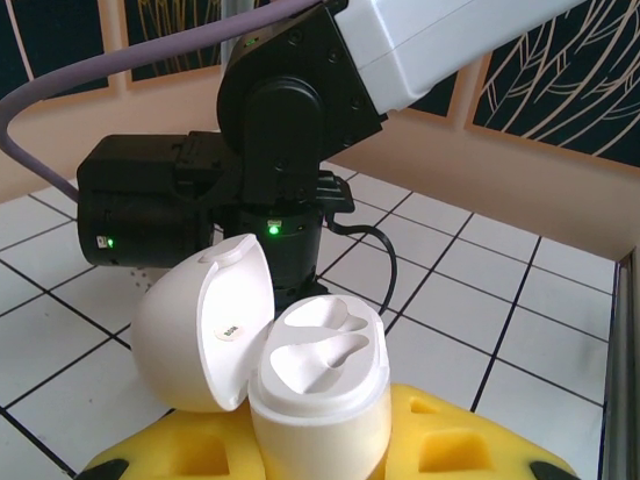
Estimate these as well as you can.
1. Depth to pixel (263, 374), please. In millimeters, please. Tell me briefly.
The camera sees pixel (263, 374) at a depth of 65mm.
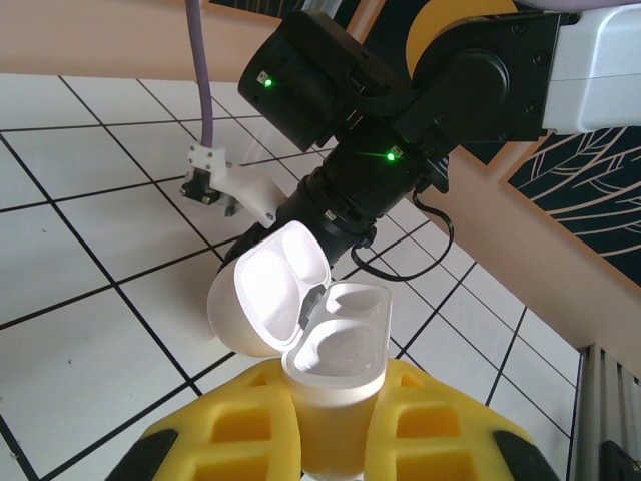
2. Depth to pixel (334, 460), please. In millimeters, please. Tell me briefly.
The camera sees pixel (334, 460) at a depth of 77mm.
